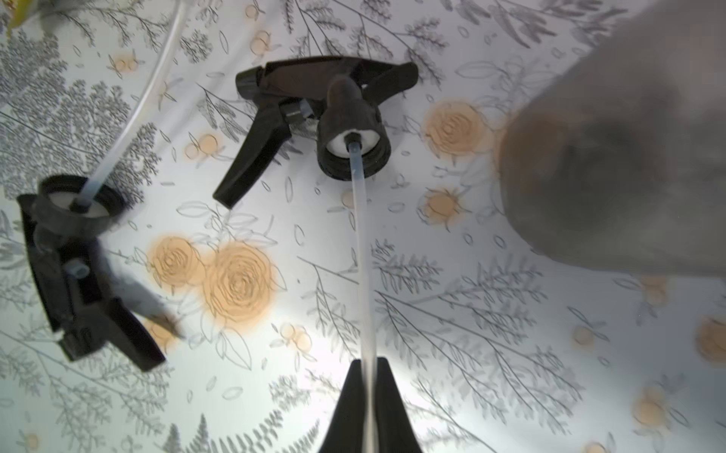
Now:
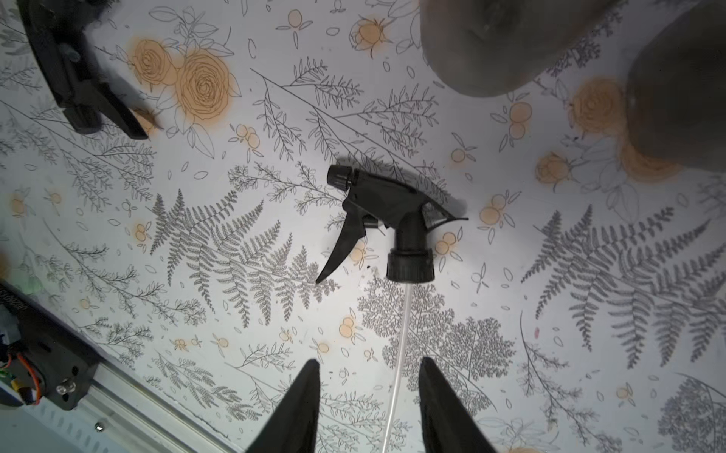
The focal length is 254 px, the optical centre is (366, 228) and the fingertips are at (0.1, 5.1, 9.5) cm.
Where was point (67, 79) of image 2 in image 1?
[69, 301]
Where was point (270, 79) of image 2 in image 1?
[322, 266]
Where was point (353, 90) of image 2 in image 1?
[429, 268]
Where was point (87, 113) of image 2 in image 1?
[89, 337]
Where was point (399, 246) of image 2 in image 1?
out of view
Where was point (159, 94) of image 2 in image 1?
[182, 297]
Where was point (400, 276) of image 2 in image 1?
out of view
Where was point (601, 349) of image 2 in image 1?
out of view
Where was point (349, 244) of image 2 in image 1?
out of view
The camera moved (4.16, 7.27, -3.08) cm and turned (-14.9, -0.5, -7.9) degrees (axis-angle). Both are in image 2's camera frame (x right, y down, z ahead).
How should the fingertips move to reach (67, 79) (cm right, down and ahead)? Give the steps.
Match in image 1: (69, 301)
Lens distortion: small, but non-square pixels can throw off triangulation
Depth ~ 16.9 cm
Right of the camera ~ -19.9 cm
Down from the camera ~ -9.3 cm
Offset = (right, down, depth) - fingertips = (-19.9, -9.3, 16.9) - (0.1, 5.1, 9.5) = (-20.0, -14.4, 7.4) cm
Between the fingers? no
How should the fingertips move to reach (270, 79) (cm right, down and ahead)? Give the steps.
Match in image 1: (322, 266)
Lens distortion: small, but non-square pixels can throw off triangulation
Depth ~ 16.9 cm
Right of the camera ~ -6.4 cm
Down from the camera ~ -9.3 cm
Offset = (right, down, depth) - fingertips = (-6.4, -9.3, 16.9) - (0.1, 5.1, 9.5) = (-6.5, -14.4, 7.4) cm
Between the fingers? no
